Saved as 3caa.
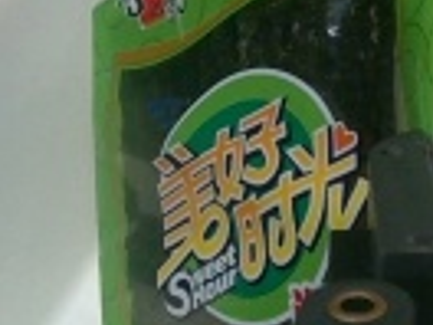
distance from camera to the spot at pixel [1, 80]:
9 in
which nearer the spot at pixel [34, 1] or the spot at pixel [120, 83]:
the spot at pixel [120, 83]
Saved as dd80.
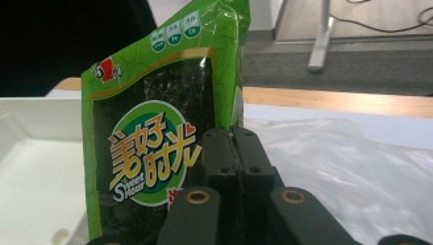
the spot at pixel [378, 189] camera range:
11 in
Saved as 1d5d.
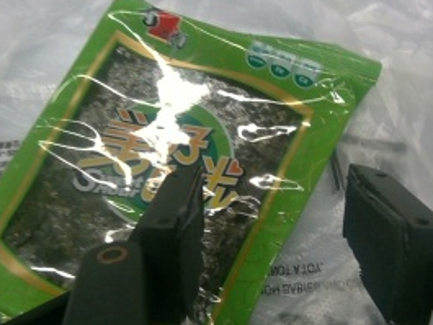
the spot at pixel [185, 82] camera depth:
5 in
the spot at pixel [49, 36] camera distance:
7 in
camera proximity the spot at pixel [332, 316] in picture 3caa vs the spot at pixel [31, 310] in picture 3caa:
the spot at pixel [332, 316] in picture 3caa
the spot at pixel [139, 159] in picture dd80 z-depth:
6 in
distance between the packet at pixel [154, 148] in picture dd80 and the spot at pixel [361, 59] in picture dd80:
60 in
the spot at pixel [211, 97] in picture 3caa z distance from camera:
6 in
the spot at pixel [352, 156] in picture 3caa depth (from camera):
5 in
